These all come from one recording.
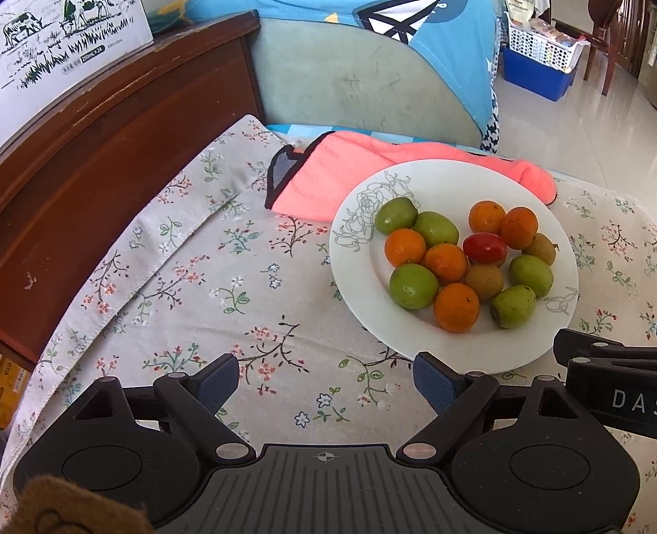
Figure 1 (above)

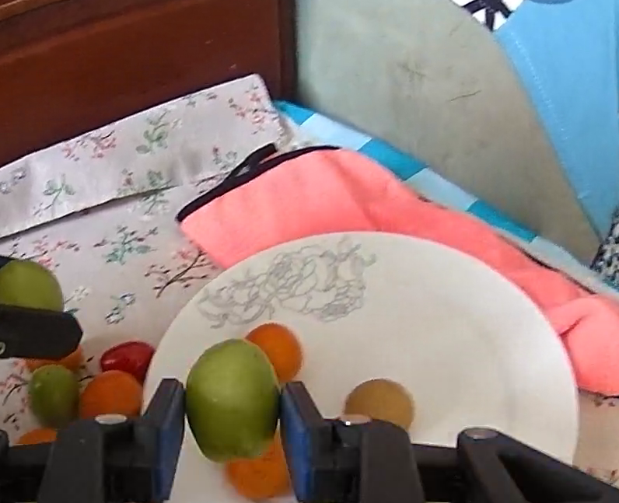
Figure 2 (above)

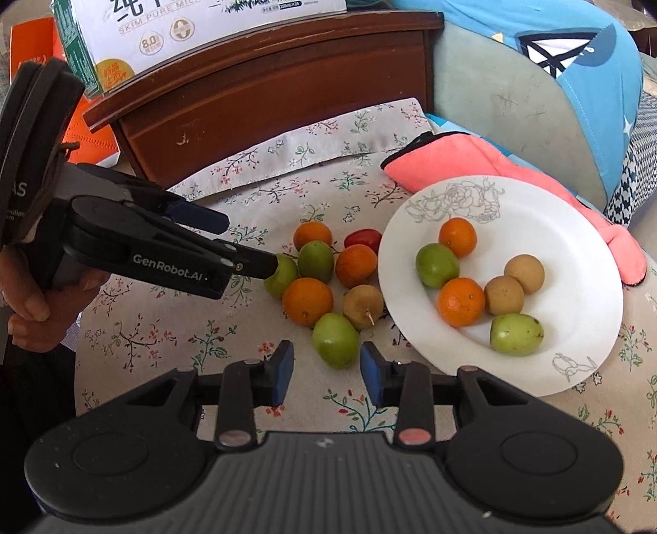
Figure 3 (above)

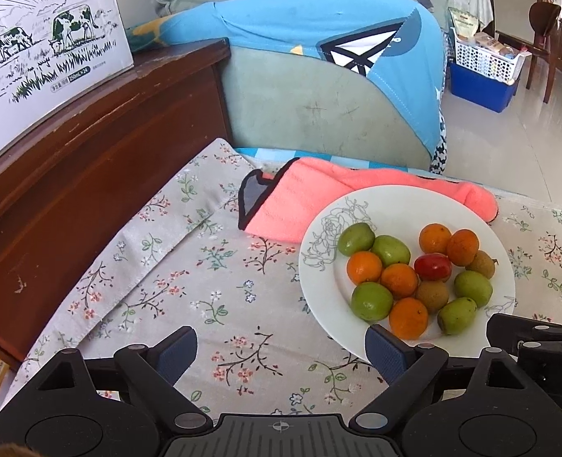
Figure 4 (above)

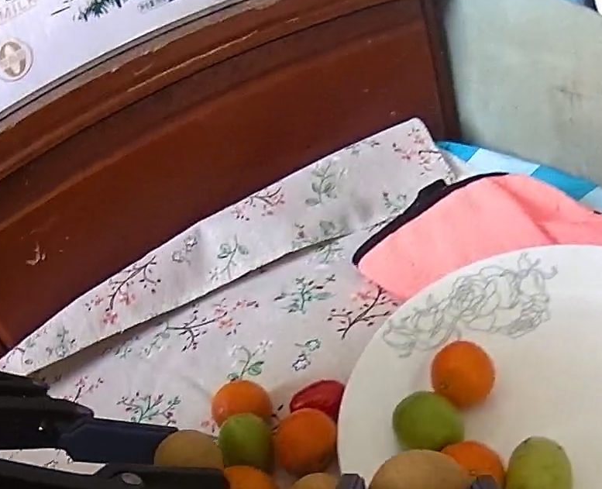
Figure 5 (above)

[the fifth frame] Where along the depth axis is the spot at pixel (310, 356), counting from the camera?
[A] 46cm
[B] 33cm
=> [B] 33cm
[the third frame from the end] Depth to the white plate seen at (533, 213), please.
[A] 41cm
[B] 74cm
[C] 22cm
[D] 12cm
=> [C] 22cm
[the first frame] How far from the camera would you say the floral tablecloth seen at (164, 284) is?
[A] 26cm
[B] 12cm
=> [A] 26cm
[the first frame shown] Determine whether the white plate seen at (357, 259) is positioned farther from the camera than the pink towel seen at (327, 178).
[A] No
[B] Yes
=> [A] No
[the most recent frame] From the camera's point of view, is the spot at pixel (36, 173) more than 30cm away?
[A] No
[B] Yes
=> [B] Yes
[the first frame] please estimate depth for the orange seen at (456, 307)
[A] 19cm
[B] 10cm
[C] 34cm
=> [A] 19cm
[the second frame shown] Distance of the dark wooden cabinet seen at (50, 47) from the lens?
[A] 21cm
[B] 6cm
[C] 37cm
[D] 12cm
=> [C] 37cm
